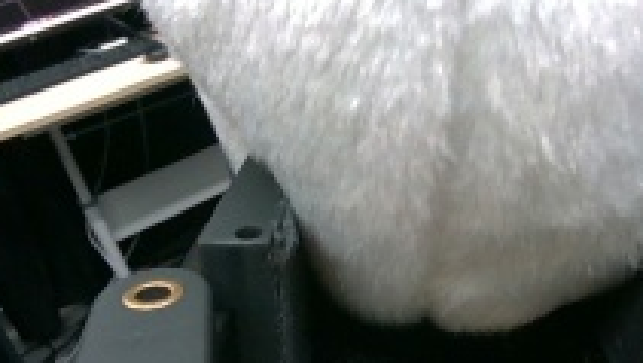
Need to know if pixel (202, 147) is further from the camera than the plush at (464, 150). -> Yes
